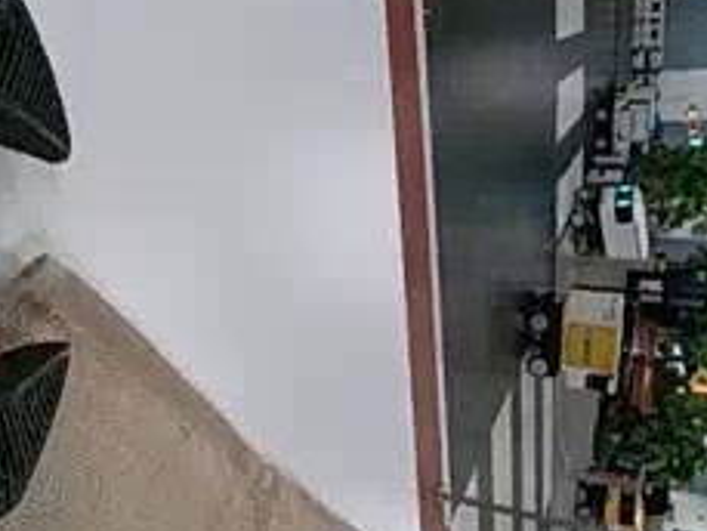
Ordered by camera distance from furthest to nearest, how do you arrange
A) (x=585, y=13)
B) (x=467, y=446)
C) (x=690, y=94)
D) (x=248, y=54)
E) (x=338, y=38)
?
1. (x=690, y=94)
2. (x=585, y=13)
3. (x=467, y=446)
4. (x=338, y=38)
5. (x=248, y=54)

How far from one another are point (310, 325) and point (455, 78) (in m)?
3.251

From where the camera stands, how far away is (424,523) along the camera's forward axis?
3266 mm

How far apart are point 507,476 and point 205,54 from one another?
5.131 meters

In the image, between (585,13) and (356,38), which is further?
(585,13)

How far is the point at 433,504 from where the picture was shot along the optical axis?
3.388 m

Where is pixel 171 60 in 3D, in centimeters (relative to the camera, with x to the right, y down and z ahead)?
(-7.0, -7.9, 25.0)

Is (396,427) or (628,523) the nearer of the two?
(396,427)

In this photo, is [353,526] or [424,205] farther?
[424,205]

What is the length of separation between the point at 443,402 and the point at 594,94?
6.267 meters

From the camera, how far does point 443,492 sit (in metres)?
3.446

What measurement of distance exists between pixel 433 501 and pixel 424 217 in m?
1.427

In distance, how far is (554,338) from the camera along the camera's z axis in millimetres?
5293

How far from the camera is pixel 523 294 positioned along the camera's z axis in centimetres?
524.9

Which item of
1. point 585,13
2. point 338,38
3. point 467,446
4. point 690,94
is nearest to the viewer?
point 338,38

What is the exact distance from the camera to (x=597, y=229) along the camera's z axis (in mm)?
6977

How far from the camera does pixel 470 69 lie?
3.664 m

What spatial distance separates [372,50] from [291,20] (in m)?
0.097

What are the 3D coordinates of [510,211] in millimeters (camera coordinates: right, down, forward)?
(1086, -379, 4739)

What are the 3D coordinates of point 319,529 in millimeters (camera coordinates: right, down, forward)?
(-19, 146, 372)

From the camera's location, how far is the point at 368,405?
17.05 inches

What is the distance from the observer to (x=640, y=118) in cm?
861.6

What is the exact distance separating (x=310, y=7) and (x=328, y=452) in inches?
9.51
